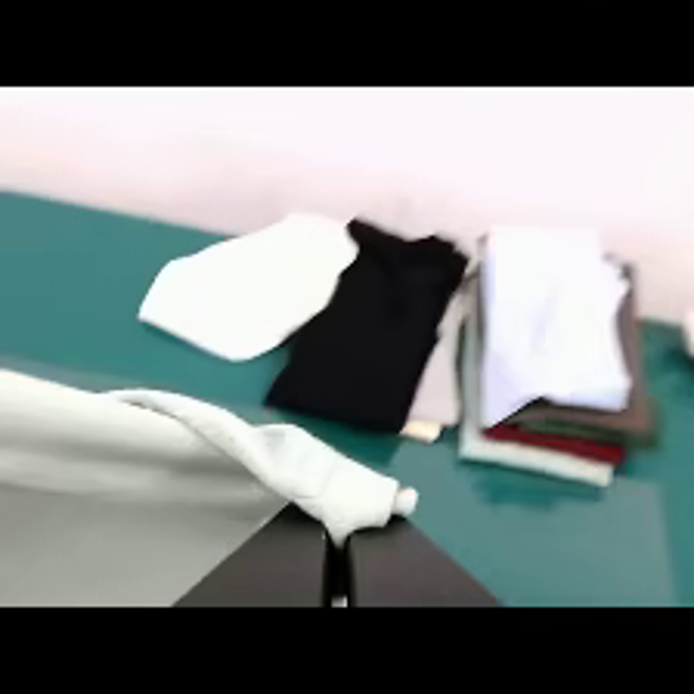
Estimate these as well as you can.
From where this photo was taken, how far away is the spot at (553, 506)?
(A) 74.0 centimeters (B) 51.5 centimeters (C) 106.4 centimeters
A
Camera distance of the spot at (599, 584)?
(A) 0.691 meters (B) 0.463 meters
A
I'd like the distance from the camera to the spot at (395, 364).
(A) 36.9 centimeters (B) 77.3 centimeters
B
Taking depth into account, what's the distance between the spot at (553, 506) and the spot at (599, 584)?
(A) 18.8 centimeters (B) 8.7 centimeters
B
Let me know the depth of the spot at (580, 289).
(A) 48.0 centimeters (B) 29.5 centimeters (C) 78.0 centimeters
C
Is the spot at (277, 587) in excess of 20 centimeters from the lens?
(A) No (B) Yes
A
